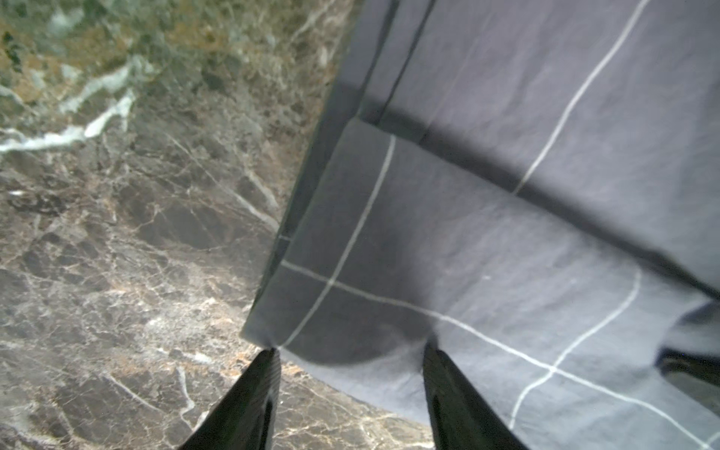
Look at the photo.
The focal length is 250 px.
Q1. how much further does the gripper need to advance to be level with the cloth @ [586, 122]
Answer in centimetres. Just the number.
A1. 1.6

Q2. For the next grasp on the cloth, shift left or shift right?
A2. right

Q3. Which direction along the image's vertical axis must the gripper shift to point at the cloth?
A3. up

